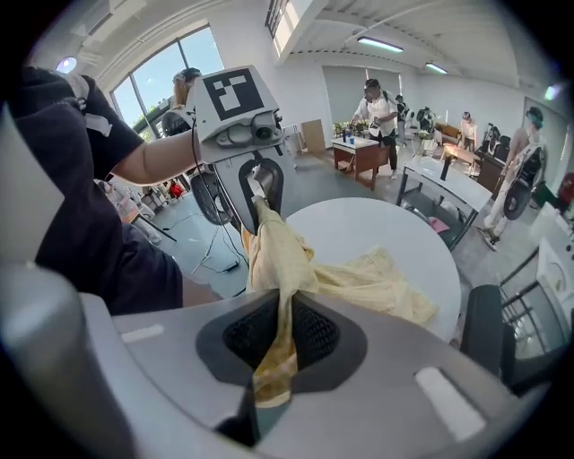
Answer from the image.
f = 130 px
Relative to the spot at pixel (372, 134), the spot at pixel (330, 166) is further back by 0.82 meters.
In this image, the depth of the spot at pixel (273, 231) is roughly 0.14 meters.
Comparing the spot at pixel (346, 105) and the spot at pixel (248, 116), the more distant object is the spot at pixel (346, 105).
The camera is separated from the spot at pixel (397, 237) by 0.27 meters.
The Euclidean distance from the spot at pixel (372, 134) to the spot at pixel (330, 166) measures 0.94 meters.
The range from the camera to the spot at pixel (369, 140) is 1.54 meters.
